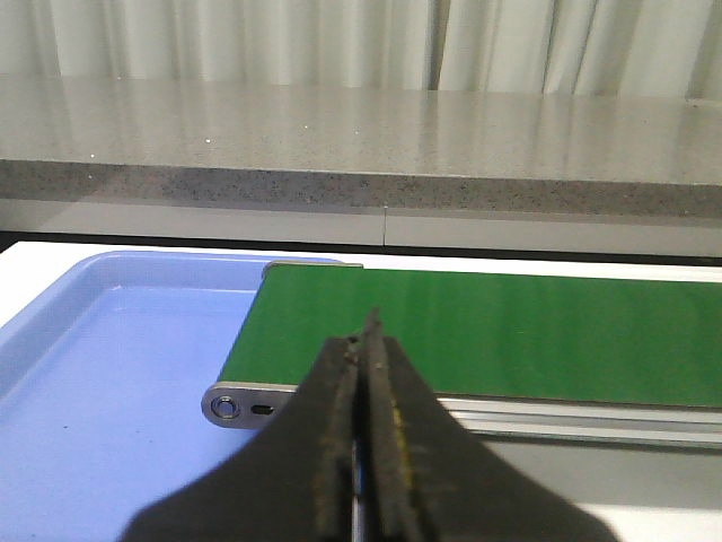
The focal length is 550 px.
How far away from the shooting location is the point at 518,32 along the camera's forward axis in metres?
1.092

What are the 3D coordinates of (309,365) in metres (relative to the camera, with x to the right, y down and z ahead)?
(-0.030, 0.069, 0.321)

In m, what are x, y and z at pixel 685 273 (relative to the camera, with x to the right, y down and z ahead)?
(0.347, 0.030, 0.599)

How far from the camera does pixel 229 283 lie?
533 millimetres

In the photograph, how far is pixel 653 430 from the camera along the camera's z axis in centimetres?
30.2

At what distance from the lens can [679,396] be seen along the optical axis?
306mm

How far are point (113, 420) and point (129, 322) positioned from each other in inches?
4.95

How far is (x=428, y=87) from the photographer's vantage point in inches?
45.64

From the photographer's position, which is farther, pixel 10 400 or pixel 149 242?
pixel 149 242

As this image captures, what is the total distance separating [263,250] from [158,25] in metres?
0.695

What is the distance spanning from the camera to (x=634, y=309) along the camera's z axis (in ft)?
1.281

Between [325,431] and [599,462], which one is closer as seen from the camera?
[325,431]

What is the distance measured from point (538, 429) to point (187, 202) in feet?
1.466

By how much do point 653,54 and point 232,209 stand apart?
0.947m

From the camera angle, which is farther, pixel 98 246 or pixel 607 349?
pixel 98 246

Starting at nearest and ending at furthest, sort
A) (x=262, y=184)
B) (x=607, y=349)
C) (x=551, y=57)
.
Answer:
(x=607, y=349) < (x=262, y=184) < (x=551, y=57)

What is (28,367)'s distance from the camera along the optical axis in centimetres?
41.0

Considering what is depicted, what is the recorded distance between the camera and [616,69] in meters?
1.138

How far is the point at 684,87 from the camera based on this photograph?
111.2cm

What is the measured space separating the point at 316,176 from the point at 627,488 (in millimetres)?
399

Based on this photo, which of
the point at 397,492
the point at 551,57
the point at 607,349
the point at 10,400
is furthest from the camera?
the point at 551,57

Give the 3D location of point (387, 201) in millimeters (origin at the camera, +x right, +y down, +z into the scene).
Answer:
(28, -49, 605)

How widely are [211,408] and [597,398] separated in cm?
21.1
